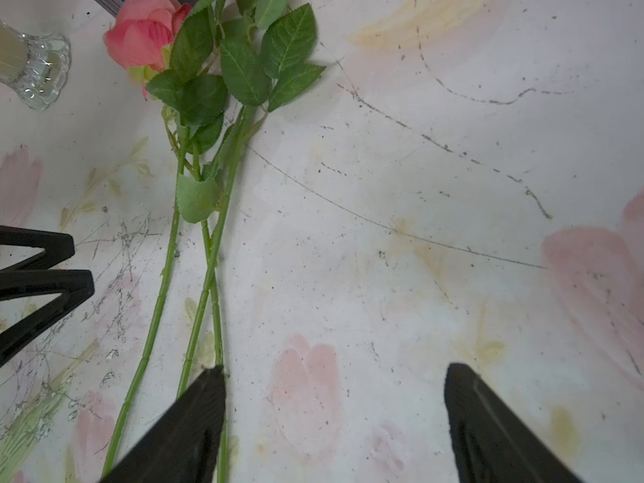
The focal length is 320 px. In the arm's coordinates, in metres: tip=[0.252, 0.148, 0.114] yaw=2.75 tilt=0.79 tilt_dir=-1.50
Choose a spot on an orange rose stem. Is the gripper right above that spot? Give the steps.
Orange rose stem: pixel (173, 232)
Spot straight below the gripper: (405, 332)
Error right in the image ≈ -0.186 m
Error up in the image ≈ 0.062 m
Image right, in the arm's axes = (cos(yaw), sin(yaw)) = (cos(2.75), sin(2.75)) = (-0.924, 0.382)
Image up, in the arm's axes = (-sin(yaw), cos(yaw)) = (-0.382, -0.924)
Move = error right × image right + error up × image up = -0.186 × (-0.924, 0.382) + 0.062 × (-0.382, -0.924) = (0.148, -0.128) m
Goal = tip + move = (0.252, 0.148) + (0.148, -0.128) = (0.400, 0.020) m
Distance to move = √(0.148² + (-0.128)²) = 0.196 m
Lined up (within 0.02 m)? 0.196 ≥ 0.02, so no
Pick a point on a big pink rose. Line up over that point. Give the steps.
Big pink rose: pixel (151, 17)
Spot straight below the gripper: (405, 332)
Error right in the image ≈ -0.176 m
Error up in the image ≈ 0.214 m
Image right, in the arm's axes = (cos(yaw), sin(yaw)) = (cos(2.75), sin(2.75)) = (-0.924, 0.382)
Image up, in the arm's axes = (-sin(yaw), cos(yaw)) = (-0.382, -0.924)
Move = error right × image right + error up × image up = -0.176 × (-0.924, 0.382) + 0.214 × (-0.382, -0.924) = (0.081, -0.265) m
Goal = tip + move = (0.252, 0.148) + (0.081, -0.265) = (0.333, -0.117) m
Distance to move = √(0.081² + (-0.265)²) = 0.277 m
Lined up before moving (within 0.02 m)? 0.277 ≥ 0.02, so no
